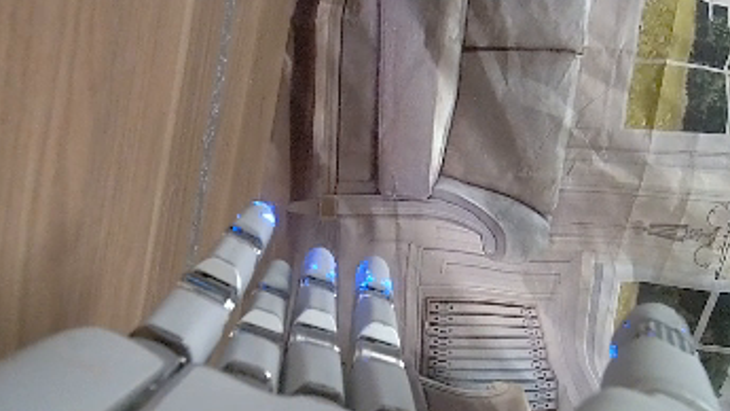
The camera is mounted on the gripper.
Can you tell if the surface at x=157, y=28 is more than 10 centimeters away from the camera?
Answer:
yep
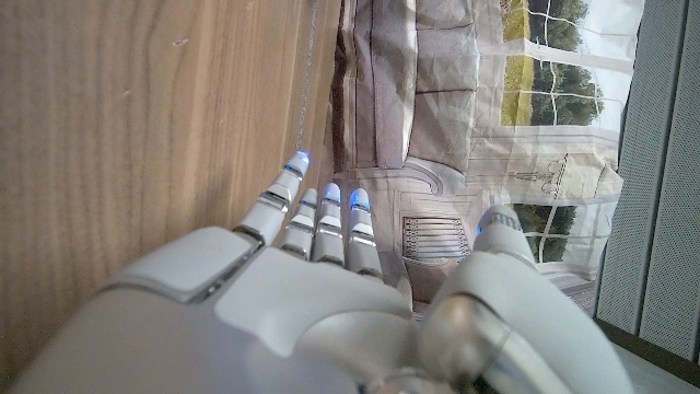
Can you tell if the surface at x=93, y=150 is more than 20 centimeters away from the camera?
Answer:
nope
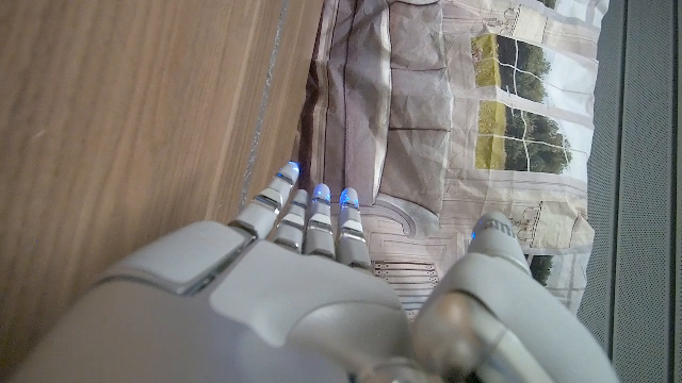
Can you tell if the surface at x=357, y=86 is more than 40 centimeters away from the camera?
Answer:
yep
